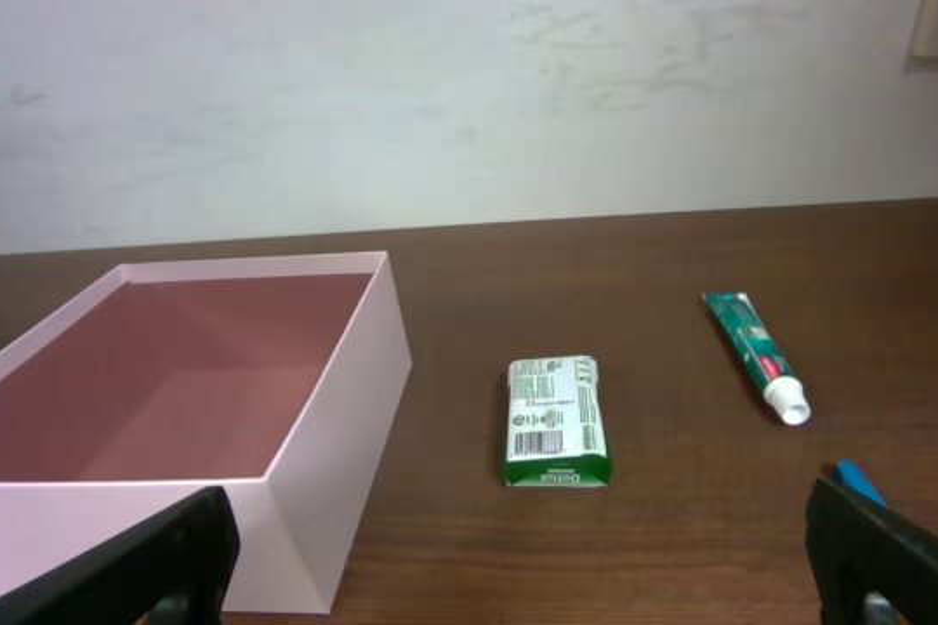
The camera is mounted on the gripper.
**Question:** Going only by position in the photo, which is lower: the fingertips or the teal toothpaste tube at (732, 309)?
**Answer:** The fingertips.

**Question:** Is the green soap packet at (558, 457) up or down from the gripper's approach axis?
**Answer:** down

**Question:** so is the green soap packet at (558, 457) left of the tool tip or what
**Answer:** No.

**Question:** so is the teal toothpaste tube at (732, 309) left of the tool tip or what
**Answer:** No.

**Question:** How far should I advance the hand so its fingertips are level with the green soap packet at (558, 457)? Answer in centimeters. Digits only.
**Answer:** 16.1

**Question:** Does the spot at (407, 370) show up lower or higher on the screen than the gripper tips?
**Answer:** Higher.

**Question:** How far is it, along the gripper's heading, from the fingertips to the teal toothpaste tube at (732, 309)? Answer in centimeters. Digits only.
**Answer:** 30.5

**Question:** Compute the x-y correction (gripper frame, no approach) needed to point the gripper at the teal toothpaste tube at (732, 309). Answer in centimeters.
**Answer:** 16.4 right and 10.0 down

